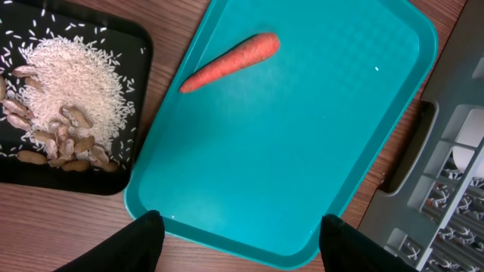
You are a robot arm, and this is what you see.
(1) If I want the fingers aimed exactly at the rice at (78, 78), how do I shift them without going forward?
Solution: Move 17.5 cm left and 1.4 cm up to align with the rice at (78, 78).
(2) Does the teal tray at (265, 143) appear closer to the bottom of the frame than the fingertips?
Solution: No.
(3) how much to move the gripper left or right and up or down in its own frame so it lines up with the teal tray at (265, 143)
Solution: The sideways and vertical offset from the gripper's axis to the teal tray at (265, 143) is 3.0 cm right and 8.3 cm down.
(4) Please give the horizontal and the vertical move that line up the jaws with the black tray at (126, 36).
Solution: About 12.7 cm left and 5.3 cm up.
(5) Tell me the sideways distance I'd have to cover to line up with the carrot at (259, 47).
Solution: Looks like 1.9 cm right.
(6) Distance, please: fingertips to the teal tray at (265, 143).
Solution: My estimate: 24.2 cm.
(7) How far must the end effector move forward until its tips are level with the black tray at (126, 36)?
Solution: Around 21.7 cm forward.
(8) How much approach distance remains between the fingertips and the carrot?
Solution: 22.0 cm along the approach axis.
